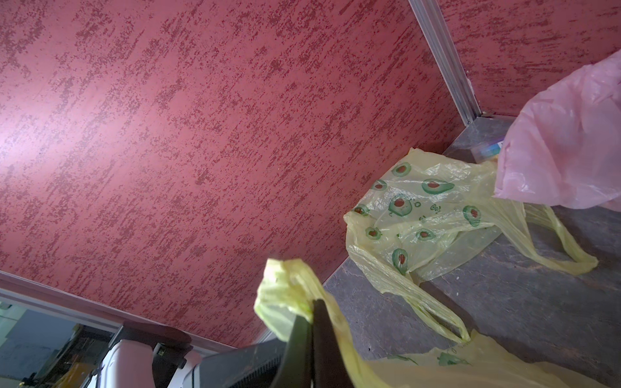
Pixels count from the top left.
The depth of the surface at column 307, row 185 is 0.59 metres.
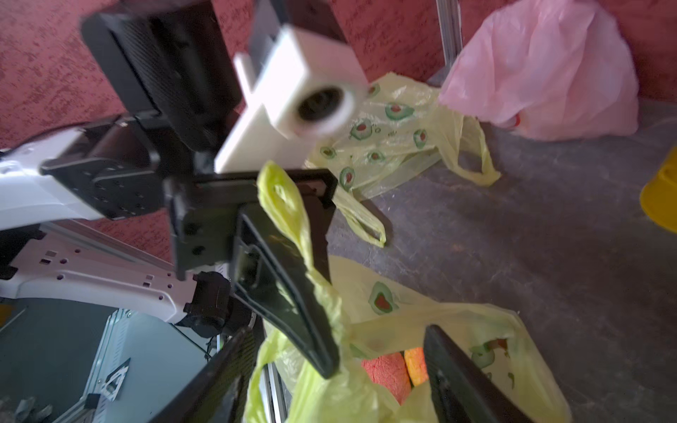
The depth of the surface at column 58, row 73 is 0.42 metres.
